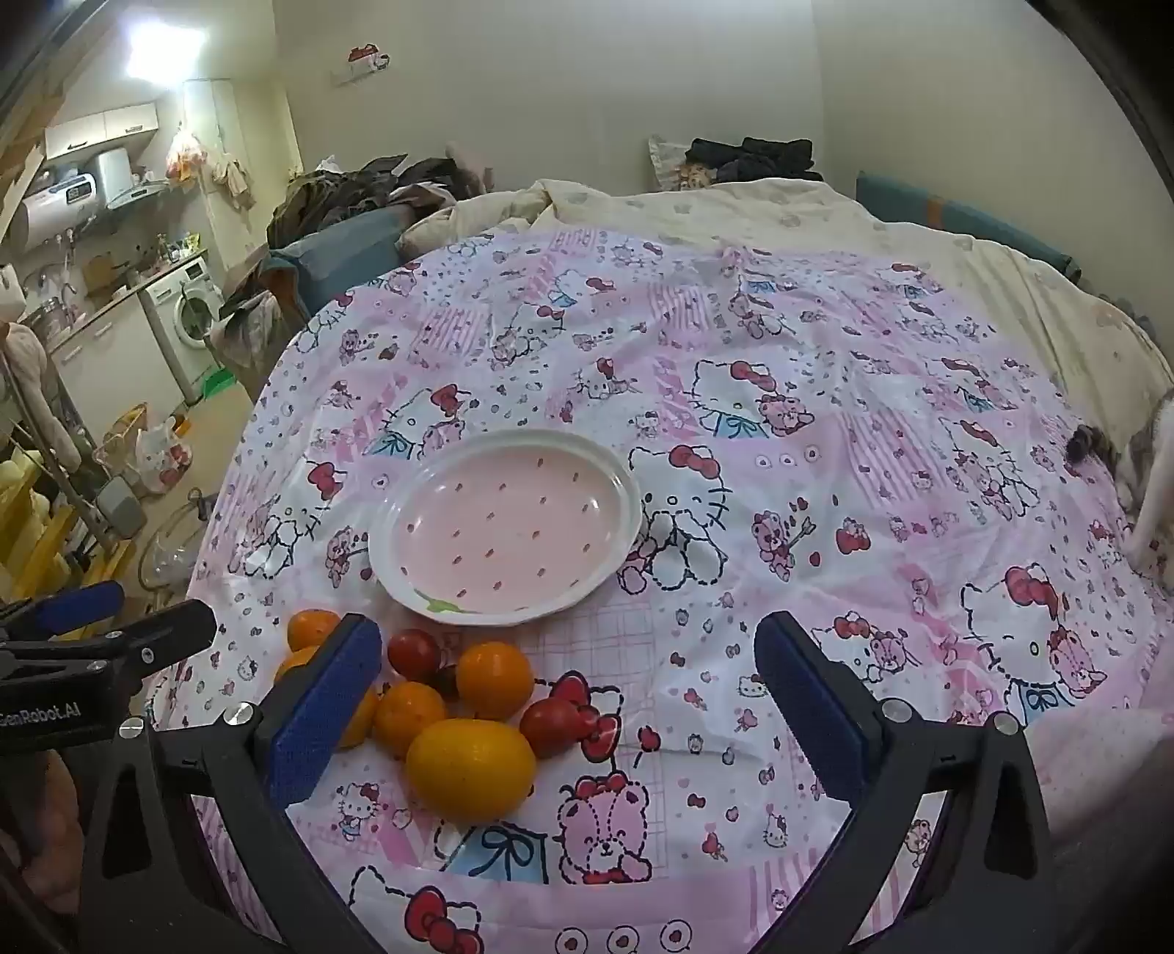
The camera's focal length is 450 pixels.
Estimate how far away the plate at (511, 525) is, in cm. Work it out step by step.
True size ≈ 19.5 cm
Opposite edges: (369, 543), (641, 513)
Size in pixels = √((641 − 369)² + (543 − 513)²) = 274 px
Depth = focal length × true size ÷ size in pixels = 450 × 19.5 ÷ 274 = 32.0 cm
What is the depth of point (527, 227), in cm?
85.3
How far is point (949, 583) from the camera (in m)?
0.23
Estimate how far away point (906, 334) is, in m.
0.48
